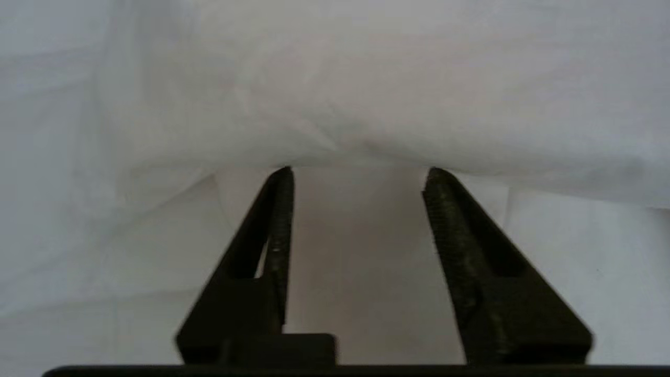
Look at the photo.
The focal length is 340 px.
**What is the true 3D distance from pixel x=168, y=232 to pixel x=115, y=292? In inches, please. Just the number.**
1.7

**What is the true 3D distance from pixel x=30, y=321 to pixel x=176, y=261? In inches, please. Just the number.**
2.9

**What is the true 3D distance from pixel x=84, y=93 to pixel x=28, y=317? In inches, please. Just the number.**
5.7

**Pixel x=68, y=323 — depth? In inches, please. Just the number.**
7.0

